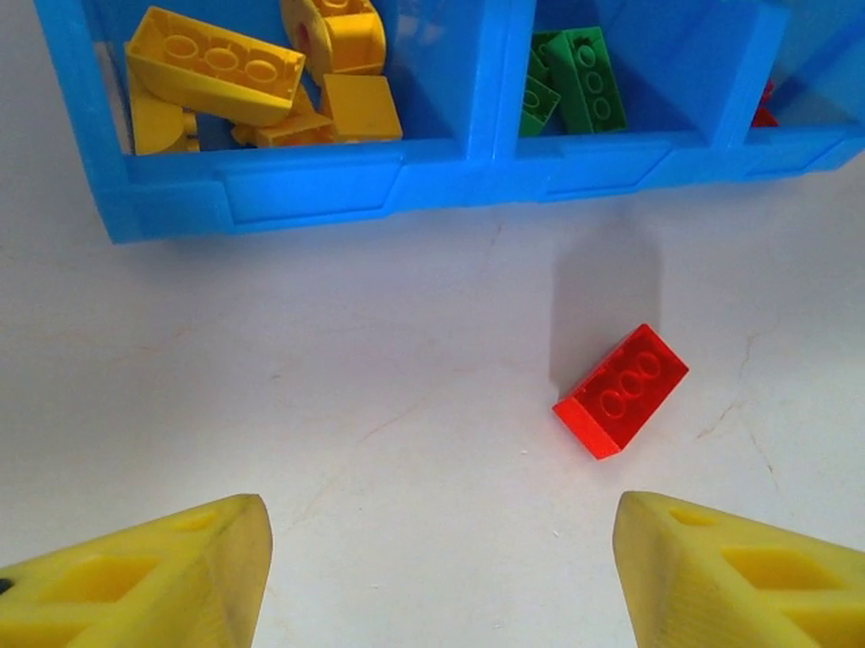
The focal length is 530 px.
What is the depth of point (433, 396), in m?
0.235
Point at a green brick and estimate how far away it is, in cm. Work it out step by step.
Location: (577, 57)
Edges: (557, 90), (613, 74)
Span in pixels = √((613 − 557)² + (90 − 74)²) = 58 px
Physical span ≈ 3.6 cm
Depth = focal length × physical span / span in pixels = 530 × 3.6 / 58 = 32.9 cm
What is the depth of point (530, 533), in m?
0.221
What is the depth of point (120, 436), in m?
0.192
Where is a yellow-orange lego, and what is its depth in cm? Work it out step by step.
Location: (199, 66)
Edges: (198, 111), (224, 30)
Span in pixels = √((224 − 198)² + (111 − 30)²) = 85 px
Physical span ≈ 3.6 cm
Depth = focal length × physical span / span in pixels = 530 × 3.6 / 85 = 22.4 cm
